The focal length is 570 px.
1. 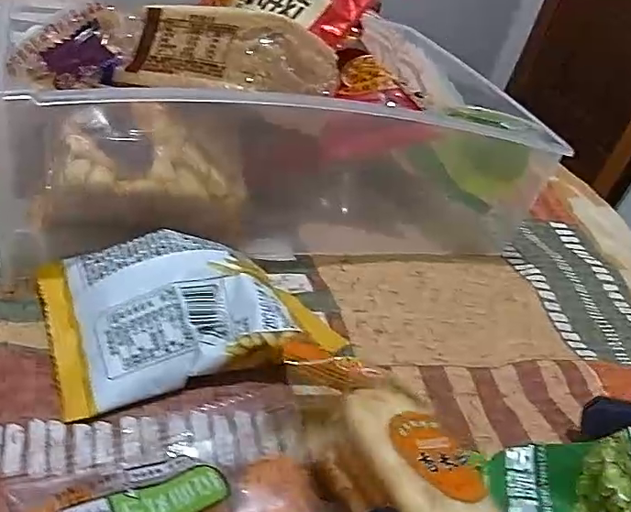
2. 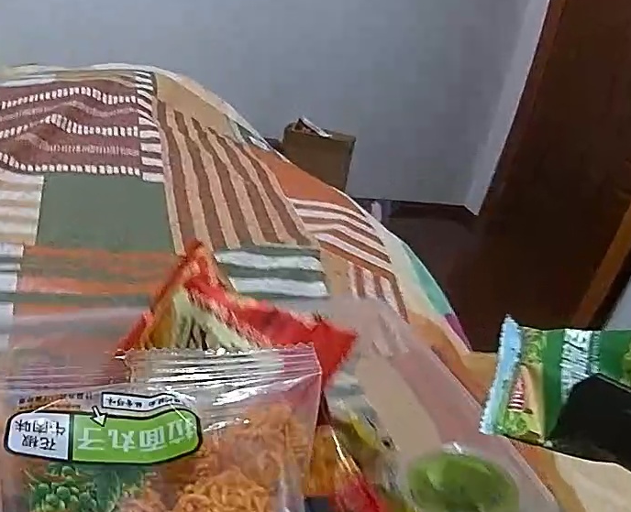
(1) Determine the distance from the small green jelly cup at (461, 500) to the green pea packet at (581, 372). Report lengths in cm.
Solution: 8.6cm.
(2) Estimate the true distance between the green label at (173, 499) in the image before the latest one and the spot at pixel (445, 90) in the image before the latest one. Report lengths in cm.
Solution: 29.4cm.
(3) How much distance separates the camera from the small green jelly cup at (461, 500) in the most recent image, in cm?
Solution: 20.8cm.
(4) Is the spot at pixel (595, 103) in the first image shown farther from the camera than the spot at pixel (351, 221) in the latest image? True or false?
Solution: True.
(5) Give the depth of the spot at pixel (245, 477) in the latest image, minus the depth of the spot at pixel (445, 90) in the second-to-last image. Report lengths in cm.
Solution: -22.8cm.
